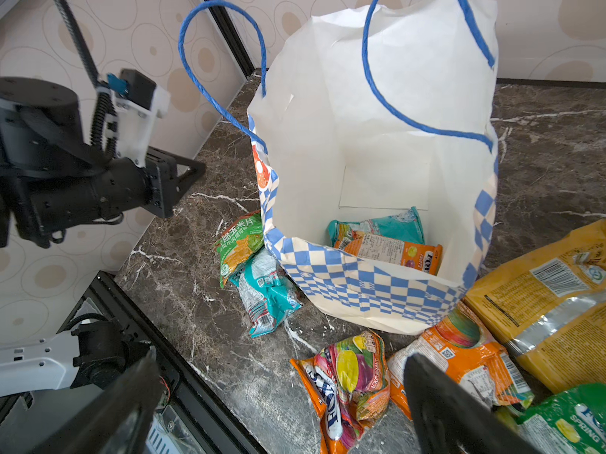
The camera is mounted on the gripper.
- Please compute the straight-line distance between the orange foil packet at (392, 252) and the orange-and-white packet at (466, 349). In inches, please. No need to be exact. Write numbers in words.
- Five inches.
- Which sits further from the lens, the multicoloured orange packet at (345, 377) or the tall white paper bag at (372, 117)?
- The tall white paper bag.
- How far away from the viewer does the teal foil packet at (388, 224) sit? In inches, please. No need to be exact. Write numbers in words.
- Seventeen inches.
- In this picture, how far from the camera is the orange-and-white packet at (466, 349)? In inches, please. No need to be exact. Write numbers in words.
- Twelve inches.
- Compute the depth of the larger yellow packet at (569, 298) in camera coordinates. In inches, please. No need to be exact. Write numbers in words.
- Thirteen inches.
